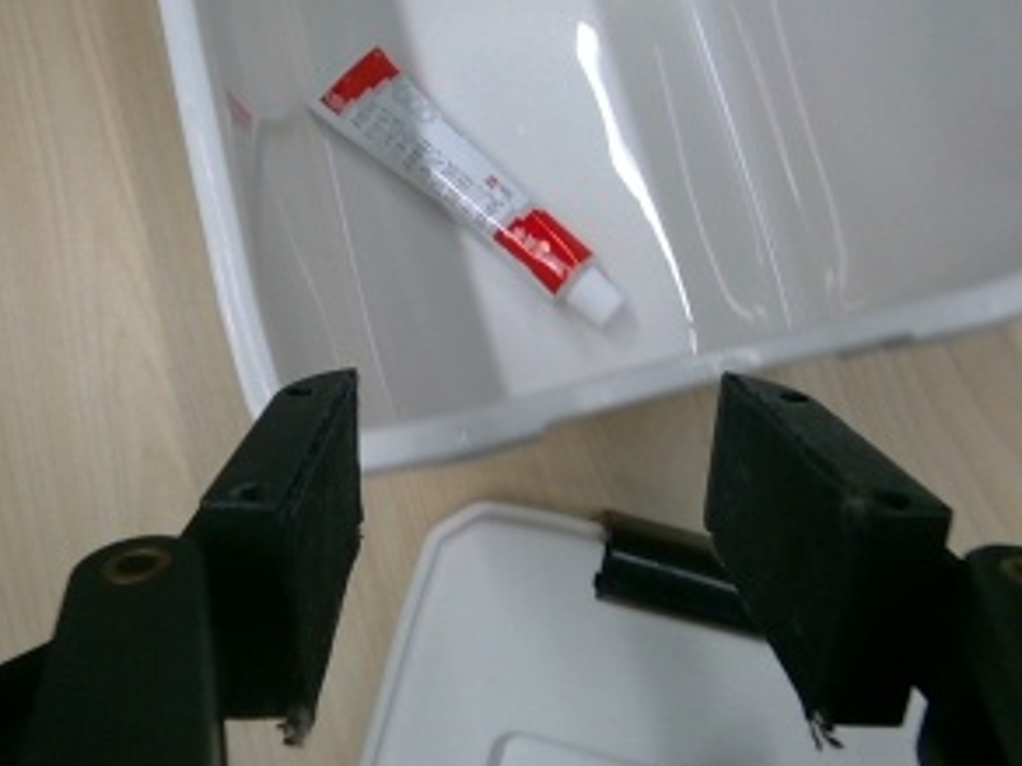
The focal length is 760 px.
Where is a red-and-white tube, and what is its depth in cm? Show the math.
Pixel: (372, 103)
Edge pixels: (344, 76), (603, 322)
Size in pixels = sqrt((603 - 344)^2 + (322 - 76)^2) = 357 px
Actual size: about 13.2 cm
Distance from the camera = focal length * actual size / size in pixels = 760 * 13.2 / 357 = 28.1 cm
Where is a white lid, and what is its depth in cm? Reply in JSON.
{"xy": [593, 295], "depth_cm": 26.6}
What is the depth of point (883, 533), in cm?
6.9
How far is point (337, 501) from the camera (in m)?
0.090
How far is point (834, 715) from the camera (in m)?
0.075
